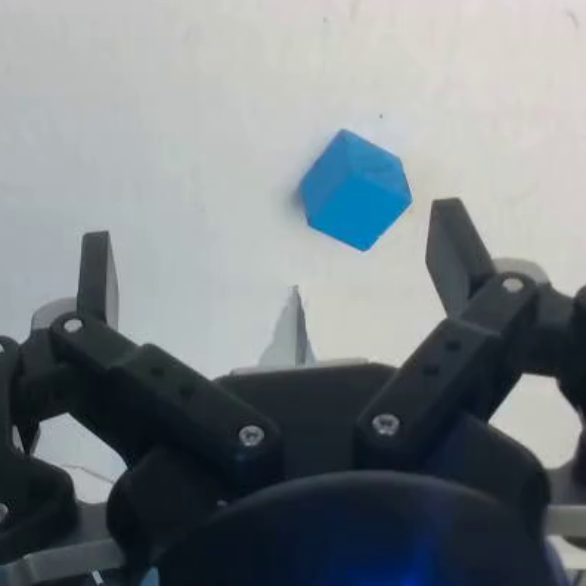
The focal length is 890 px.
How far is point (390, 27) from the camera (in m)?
0.548
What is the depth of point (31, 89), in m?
0.583
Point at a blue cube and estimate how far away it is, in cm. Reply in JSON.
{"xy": [357, 189], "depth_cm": 57.1}
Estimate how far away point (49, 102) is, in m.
0.589
